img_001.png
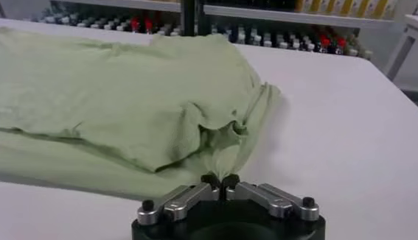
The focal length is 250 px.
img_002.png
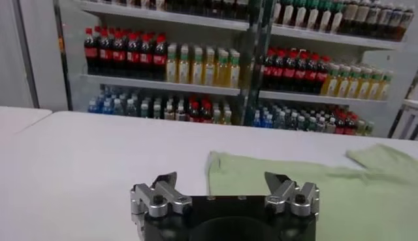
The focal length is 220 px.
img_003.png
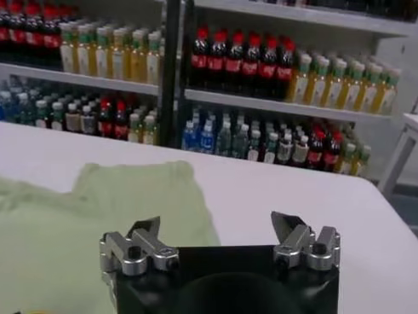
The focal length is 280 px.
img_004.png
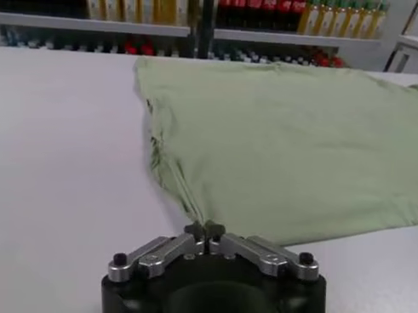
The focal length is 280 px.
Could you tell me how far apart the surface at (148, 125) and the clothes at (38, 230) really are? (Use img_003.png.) 99.7 centimeters
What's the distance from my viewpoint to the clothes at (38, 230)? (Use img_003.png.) 31.4 centimeters
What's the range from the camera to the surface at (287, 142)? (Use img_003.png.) 125.2 centimeters
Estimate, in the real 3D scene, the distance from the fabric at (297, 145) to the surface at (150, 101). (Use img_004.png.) 21.9 centimeters
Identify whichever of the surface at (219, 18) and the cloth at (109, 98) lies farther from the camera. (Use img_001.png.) the surface at (219, 18)
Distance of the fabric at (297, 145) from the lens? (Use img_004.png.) 38.0 centimeters
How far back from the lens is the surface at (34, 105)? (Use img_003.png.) 130.1 centimeters
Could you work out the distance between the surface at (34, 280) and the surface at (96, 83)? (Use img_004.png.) 34.8 centimeters
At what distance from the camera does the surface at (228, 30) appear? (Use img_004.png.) 127.2 centimeters
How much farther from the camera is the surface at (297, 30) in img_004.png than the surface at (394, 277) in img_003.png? 108.1 centimeters
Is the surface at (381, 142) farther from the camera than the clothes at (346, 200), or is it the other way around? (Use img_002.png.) the surface at (381, 142)
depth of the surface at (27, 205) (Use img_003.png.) 34.6 centimeters
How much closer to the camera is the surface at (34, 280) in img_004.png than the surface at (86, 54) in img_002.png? 95.8 centimeters
